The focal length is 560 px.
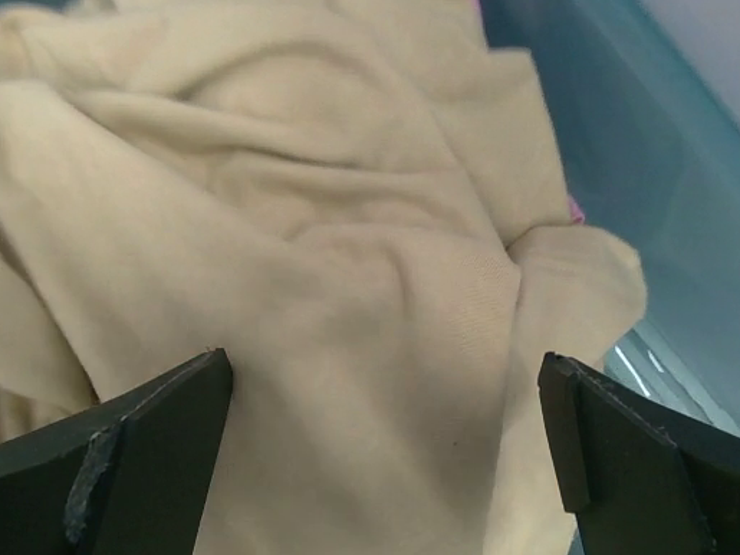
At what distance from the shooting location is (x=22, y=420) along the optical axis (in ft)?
0.48

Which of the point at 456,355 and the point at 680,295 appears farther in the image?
the point at 680,295

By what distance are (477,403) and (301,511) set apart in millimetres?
54

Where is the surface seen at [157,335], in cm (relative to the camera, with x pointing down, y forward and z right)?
(1.5, 14.6, -5.4)

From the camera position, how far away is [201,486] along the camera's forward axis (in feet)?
0.41

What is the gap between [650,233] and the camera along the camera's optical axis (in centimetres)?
21.4

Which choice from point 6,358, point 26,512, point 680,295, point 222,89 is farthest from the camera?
point 680,295

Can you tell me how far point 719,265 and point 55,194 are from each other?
0.21 m

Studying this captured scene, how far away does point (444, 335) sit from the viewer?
15.0 centimetres

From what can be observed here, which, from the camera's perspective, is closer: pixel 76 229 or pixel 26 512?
pixel 26 512

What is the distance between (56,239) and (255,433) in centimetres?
7.1

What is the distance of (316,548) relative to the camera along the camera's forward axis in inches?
5.64

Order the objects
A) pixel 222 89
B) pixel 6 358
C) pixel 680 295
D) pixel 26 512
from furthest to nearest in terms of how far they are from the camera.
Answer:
pixel 680 295, pixel 222 89, pixel 6 358, pixel 26 512

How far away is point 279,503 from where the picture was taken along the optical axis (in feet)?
0.47

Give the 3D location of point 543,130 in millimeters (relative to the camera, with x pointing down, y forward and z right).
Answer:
(-49, 186, 58)

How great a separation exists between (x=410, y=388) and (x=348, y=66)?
0.09 m

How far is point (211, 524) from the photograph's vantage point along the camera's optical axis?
5.60 inches

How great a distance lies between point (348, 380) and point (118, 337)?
2.34 inches

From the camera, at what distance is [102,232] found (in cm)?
14.8

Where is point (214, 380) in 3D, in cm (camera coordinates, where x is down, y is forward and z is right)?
(2.4, 13.4, -3.7)

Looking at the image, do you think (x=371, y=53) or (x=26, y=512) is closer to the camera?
(x=26, y=512)

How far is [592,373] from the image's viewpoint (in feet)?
0.40

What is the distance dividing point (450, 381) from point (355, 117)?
0.258ft
